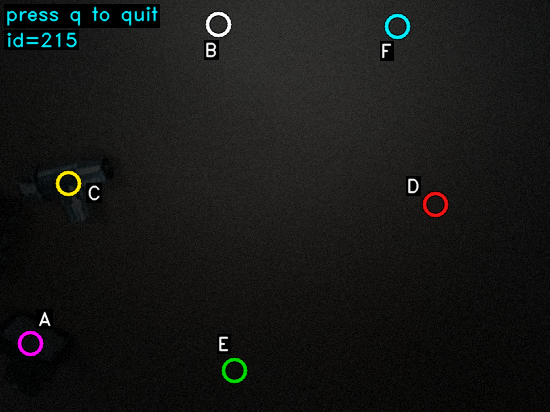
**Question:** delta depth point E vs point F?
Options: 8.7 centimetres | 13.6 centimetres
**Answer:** 8.7 centimetres

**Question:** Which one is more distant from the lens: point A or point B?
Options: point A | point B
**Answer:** point A

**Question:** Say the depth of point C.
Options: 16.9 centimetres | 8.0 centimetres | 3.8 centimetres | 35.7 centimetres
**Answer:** 35.7 centimetres

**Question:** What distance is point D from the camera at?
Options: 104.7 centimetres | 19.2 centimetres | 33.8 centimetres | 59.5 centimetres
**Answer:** 33.8 centimetres

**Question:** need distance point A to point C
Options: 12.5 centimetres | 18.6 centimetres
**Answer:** 12.5 centimetres

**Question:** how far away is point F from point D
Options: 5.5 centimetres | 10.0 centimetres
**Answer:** 10.0 centimetres

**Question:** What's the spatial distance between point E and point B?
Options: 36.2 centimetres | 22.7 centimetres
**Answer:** 22.7 centimetres

